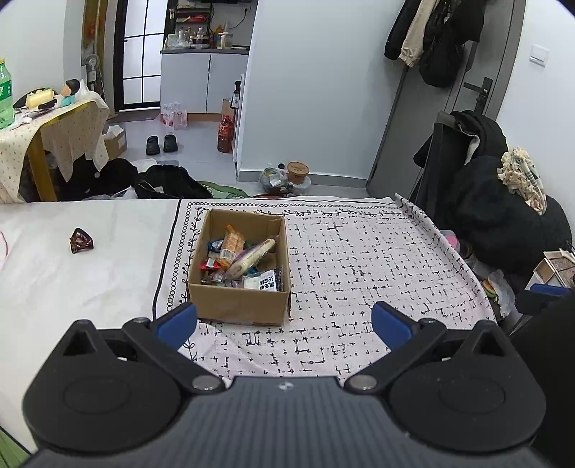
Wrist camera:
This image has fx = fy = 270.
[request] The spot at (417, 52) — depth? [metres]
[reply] ~0.977 m
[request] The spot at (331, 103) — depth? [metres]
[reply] ~1.438 m
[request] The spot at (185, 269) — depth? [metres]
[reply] ~0.506 m
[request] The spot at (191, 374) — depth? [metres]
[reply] ~0.061 m
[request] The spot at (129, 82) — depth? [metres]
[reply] ~2.322 m
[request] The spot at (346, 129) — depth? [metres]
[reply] ~1.563 m
